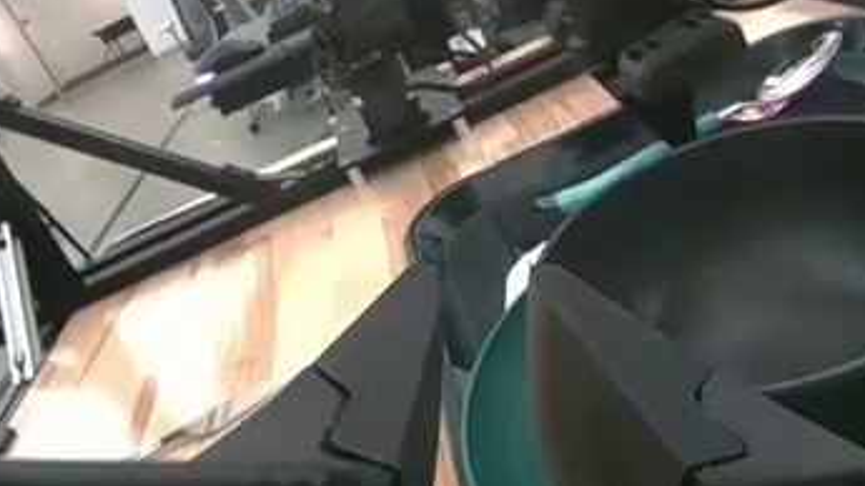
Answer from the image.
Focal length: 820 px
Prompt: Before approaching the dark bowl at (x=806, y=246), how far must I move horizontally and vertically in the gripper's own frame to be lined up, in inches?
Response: right: 5.9 / down: 3.6

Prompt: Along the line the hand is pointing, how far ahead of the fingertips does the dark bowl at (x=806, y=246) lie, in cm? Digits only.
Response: 19.3

